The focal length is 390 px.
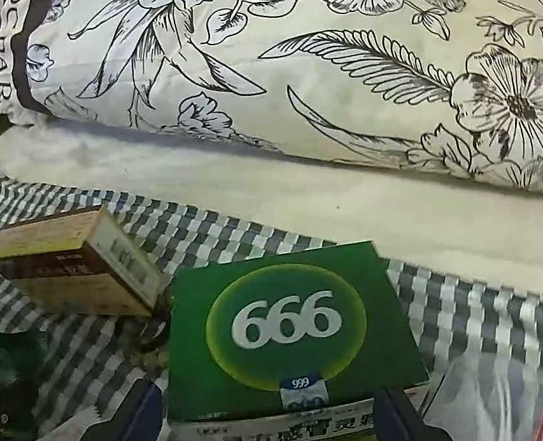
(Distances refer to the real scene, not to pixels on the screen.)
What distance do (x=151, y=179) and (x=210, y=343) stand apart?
26.0 centimetres

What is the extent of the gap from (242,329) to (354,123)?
18.1 cm

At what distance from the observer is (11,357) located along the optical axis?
206mm

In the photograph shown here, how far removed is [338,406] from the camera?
11.6 centimetres

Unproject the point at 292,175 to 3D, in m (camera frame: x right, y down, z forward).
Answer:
(0.018, -0.039, 0.333)

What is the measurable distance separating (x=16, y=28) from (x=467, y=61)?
1.428 feet

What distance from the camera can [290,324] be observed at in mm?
139

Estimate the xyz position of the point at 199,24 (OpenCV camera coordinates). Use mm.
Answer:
(-55, -156, 278)

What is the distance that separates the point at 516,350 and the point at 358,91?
0.19m

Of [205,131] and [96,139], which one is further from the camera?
[96,139]

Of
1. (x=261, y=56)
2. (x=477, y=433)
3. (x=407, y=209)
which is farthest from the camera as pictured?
(x=407, y=209)

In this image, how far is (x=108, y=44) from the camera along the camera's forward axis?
0.964 ft

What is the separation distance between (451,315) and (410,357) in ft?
0.35

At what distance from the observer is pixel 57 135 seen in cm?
49.2

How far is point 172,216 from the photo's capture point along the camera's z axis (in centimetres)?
30.4

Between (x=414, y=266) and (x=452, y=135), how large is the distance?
9.5 cm

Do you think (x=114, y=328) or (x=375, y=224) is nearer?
(x=114, y=328)

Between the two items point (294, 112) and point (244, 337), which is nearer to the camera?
point (244, 337)

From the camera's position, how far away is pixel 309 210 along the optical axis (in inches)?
11.74

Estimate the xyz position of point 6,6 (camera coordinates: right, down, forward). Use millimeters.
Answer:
(-306, -272, 336)

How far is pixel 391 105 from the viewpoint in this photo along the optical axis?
0.25 metres

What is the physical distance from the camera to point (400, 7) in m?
0.25

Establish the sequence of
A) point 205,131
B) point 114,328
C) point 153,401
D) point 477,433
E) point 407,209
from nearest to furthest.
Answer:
point 153,401 < point 477,433 < point 114,328 < point 407,209 < point 205,131
